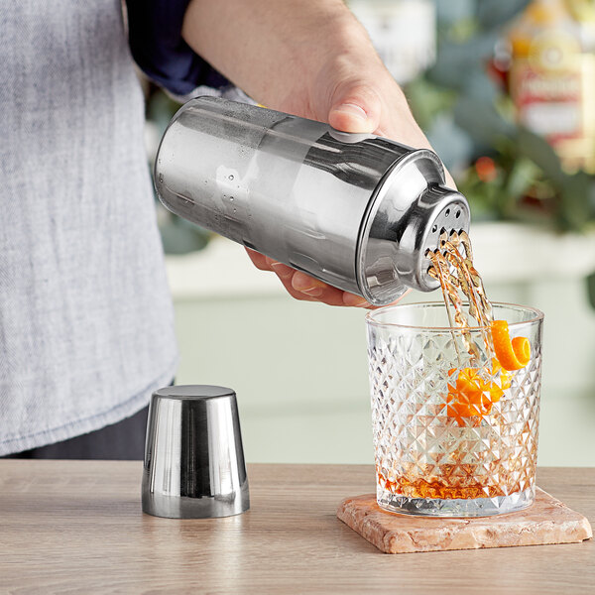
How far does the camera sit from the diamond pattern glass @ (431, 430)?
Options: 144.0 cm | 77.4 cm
77.4 cm
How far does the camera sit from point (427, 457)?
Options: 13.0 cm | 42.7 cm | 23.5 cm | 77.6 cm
77.6 cm
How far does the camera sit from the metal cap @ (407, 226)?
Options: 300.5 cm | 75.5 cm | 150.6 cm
75.5 cm
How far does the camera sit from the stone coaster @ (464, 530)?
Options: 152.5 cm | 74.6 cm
74.6 cm
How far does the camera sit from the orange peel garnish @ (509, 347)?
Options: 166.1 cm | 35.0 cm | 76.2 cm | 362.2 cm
76.2 cm
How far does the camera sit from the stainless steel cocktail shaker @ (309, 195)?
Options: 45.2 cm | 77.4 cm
77.4 cm
